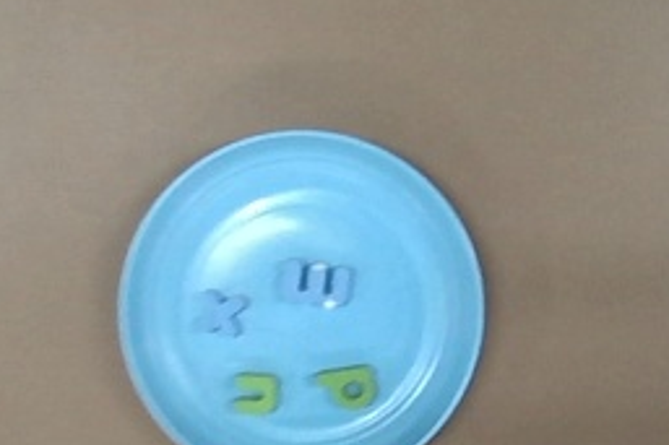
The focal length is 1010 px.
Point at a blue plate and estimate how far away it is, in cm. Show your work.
Pixel: (303, 292)
Edge pixels: (121, 309), (482, 309)
Size in pixels = 482 - 121 = 361 px
Real size ~ 19.9 cm
Distance = focal length * real size / size in pixels = 1010 * 19.9 / 361 = 55.7 cm
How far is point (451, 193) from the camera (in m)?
0.57
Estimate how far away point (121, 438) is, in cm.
59.3
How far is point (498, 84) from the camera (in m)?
0.56
